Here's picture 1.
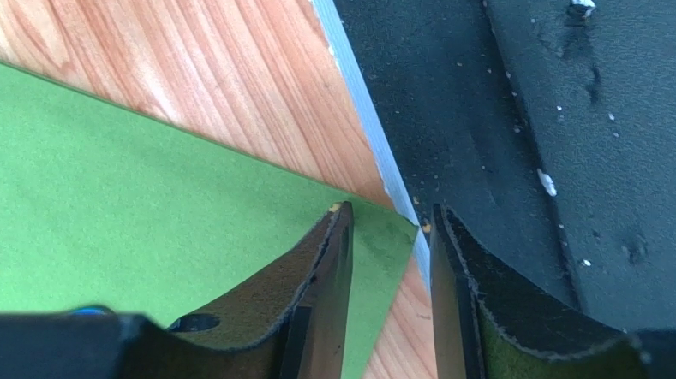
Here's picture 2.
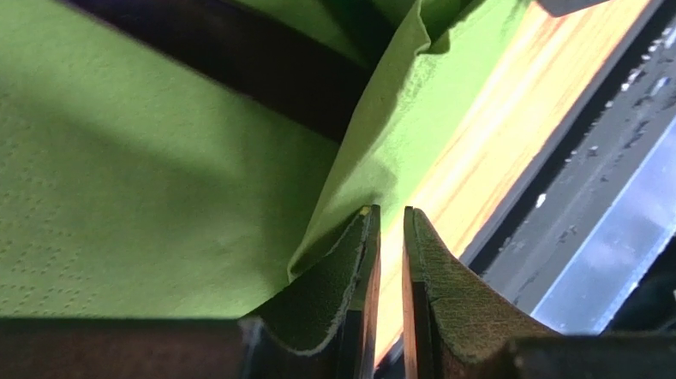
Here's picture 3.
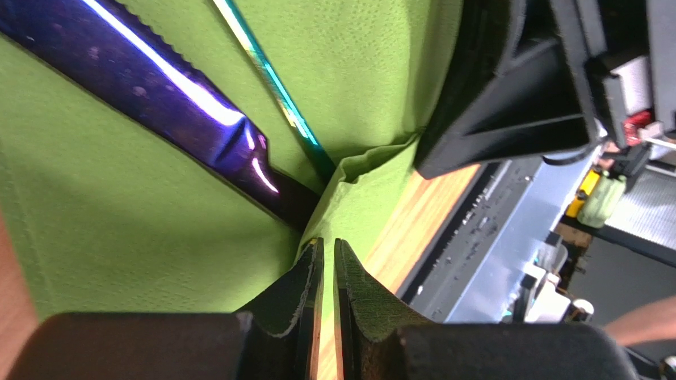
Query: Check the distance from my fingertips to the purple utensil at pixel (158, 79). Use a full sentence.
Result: The purple utensil at pixel (158, 79) sits 8.8 centimeters from the gripper's fingertips.
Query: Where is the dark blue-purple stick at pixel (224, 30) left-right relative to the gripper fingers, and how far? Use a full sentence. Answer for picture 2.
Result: The off-center distance of the dark blue-purple stick at pixel (224, 30) from the gripper centerline is 2.9 centimeters left.
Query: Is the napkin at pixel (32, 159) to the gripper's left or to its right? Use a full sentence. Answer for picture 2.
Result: For alignment with the napkin at pixel (32, 159), the direction of travel is left.
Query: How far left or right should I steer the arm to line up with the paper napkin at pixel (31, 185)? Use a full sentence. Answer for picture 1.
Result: Lining my fingers up with the paper napkin at pixel (31, 185) takes a sideways move of 10.9 centimeters left.
